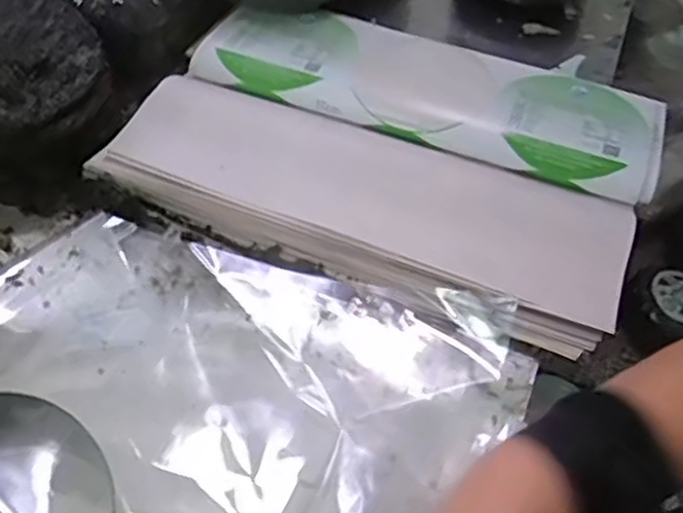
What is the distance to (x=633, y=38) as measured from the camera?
4.406 feet

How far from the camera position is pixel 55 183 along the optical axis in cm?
70.8

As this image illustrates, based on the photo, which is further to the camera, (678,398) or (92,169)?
(92,169)

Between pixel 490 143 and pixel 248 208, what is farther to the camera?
pixel 490 143

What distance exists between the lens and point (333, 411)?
0.578 m

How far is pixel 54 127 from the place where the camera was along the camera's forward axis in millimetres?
690

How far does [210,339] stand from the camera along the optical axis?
0.640 m

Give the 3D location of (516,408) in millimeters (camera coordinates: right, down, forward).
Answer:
(148, 128, 611)

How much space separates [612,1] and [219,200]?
0.697 metres

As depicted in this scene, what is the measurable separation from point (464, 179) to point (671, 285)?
2.942 feet

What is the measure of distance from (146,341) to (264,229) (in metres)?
0.156

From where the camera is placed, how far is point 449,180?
2.457 ft

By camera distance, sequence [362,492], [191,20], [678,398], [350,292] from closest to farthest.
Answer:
[678,398] < [362,492] < [350,292] < [191,20]

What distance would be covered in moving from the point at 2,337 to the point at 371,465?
1.029 ft

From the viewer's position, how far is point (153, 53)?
862 millimetres

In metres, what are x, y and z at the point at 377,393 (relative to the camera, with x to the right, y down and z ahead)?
(0.030, 0.114, 0.604)

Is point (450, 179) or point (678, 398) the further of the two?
point (450, 179)

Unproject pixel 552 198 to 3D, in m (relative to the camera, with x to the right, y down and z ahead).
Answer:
(0.218, -0.060, 0.748)

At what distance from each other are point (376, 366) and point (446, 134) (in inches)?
12.03

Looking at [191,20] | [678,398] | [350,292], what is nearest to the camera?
[678,398]

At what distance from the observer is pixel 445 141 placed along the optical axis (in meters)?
0.801

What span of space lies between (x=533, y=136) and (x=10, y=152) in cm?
53.0

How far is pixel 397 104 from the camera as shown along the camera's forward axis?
2.695 ft
